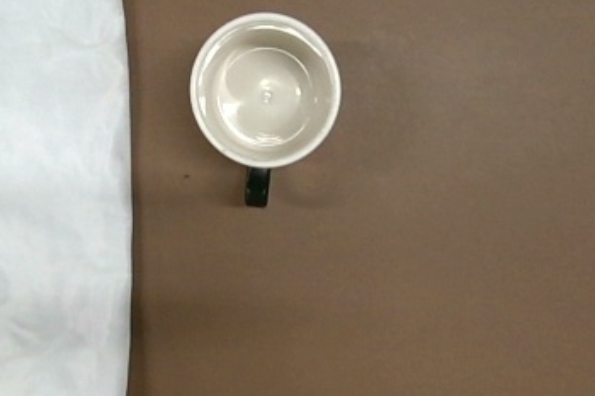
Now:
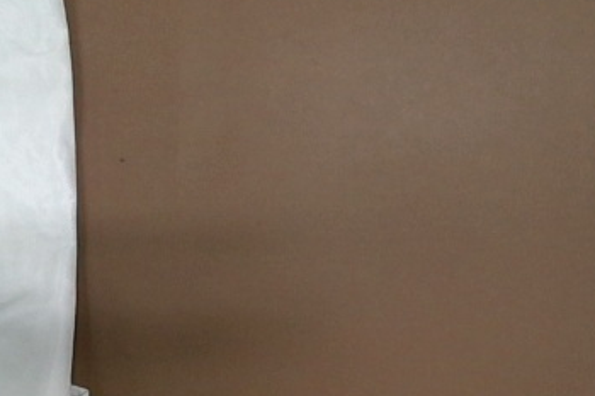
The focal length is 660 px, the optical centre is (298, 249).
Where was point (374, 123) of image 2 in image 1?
[494, 136]
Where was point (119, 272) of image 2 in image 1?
[182, 310]
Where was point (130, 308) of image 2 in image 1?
[194, 352]
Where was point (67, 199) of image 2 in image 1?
[121, 223]
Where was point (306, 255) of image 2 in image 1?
[406, 292]
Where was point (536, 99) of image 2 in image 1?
out of view
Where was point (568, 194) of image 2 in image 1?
out of view
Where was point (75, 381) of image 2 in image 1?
out of view
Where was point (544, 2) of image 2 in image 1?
out of view
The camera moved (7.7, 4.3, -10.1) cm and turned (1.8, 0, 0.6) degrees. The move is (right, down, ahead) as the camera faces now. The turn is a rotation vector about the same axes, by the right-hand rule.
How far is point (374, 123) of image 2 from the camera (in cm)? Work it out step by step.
In image 1: (494, 136)
Lens distortion: small
With the camera's turn undone = (494, 136) rotated by (-1.8, 0, -0.6) degrees = (492, 155)
Parallax in x = 492 − 374 = 118 px
Pixels from centre = 492 − 298 = 194 px
Depth = (focal length × move right − pixels from centre × move ahead) / parallax = (660 × 7.7 − 194 × (-10.1)) / 118 = (5082 − (-1959.4)) / 118 = 7041.4 / 118 = 59.7 cm
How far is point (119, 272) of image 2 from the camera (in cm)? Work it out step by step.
In image 1: (182, 310)
Lens distortion: small
With the camera's turn undone = (182, 310) rotated by (-1.8, 0, -0.6) degrees = (182, 332)
Parallax in x = 182 − 119 = 63 px
Pixels from centre = 182 − 298 = -116 px
Depth = (focal length × move right − pixels from centre × move ahead) / parallax = (660 × 7.7 − (-116) × (-10.1)) / 63 = (5082 − 1171.6) / 63 = 3910.4 / 63 = 62.1 cm
